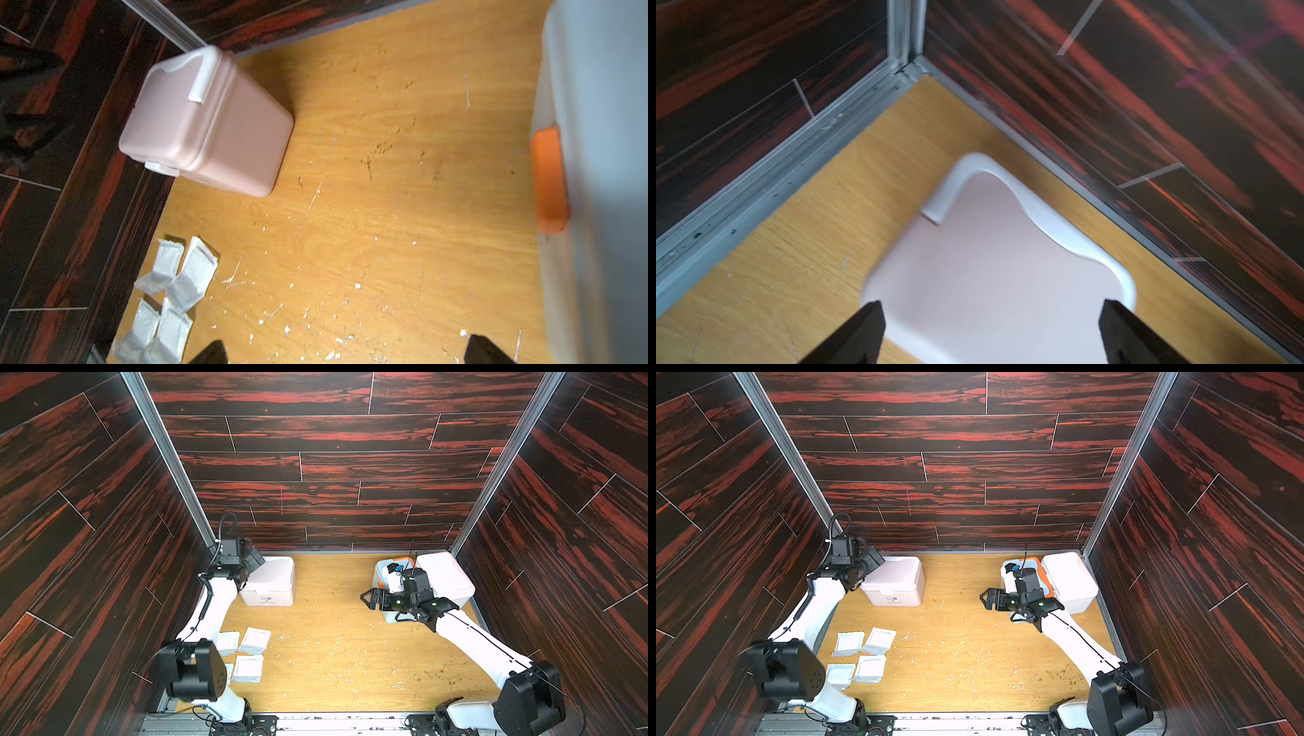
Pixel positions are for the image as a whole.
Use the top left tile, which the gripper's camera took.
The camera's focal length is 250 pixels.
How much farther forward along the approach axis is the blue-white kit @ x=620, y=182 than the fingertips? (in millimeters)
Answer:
around 30 millimeters
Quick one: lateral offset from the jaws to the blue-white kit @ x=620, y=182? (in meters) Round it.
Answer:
right 0.11 meters
